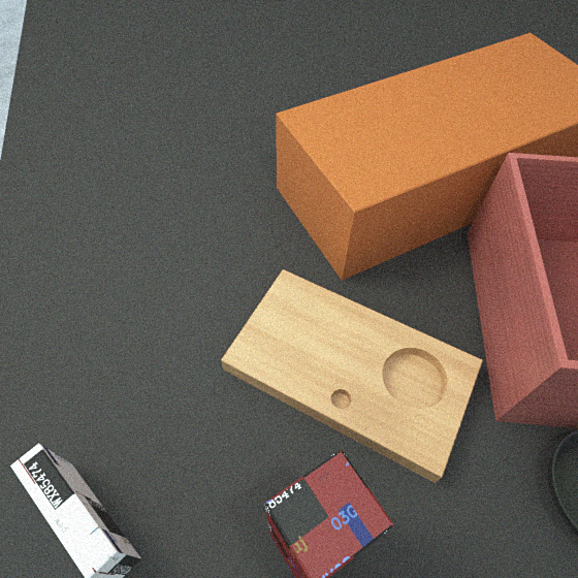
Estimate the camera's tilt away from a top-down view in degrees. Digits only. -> 33
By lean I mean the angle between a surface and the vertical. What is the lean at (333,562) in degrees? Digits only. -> 89
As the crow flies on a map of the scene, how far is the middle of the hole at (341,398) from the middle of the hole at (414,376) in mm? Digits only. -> 45
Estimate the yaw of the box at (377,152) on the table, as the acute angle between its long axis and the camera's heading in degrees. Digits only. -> 61
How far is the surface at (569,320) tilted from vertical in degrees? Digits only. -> 90
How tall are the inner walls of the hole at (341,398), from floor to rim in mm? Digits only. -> 7
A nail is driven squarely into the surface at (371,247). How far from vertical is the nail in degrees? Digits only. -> 90
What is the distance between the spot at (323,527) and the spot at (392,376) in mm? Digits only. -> 137
